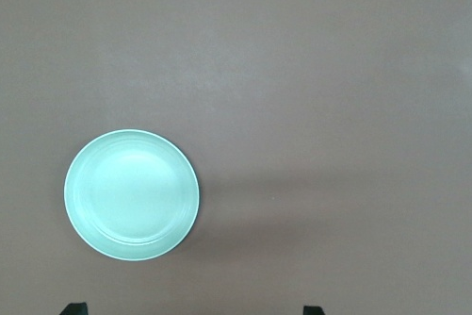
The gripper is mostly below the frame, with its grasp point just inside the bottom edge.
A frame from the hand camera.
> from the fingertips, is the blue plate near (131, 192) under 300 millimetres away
No
